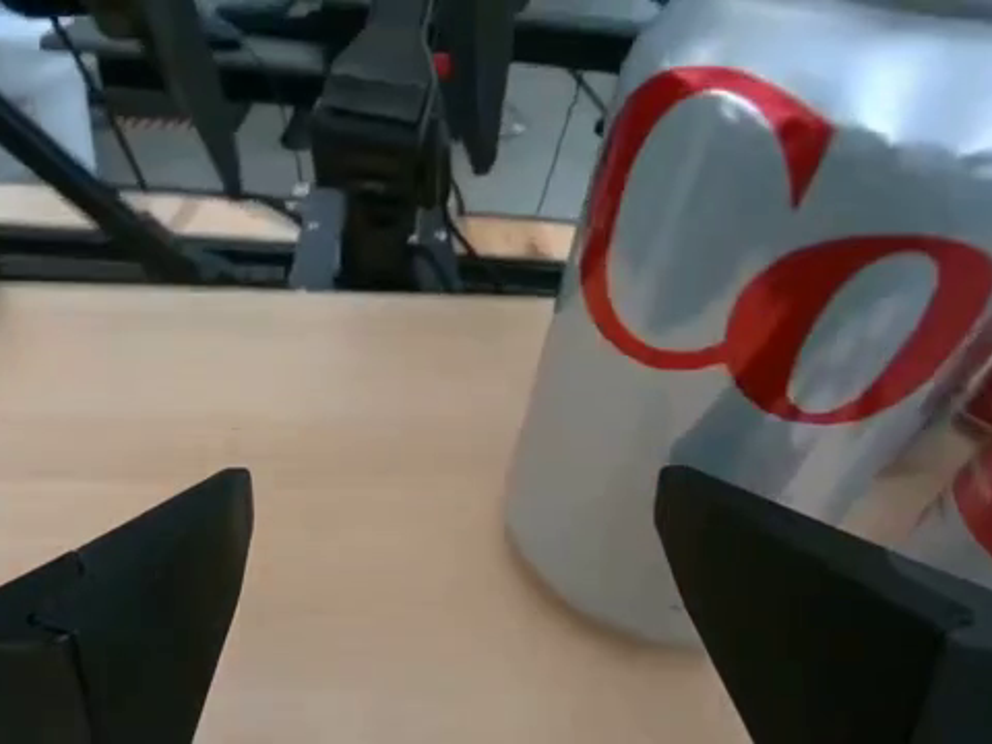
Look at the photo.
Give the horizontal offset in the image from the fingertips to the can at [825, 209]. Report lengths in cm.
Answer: 4.3 cm right
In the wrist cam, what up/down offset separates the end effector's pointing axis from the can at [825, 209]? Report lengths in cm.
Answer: 4.6 cm up
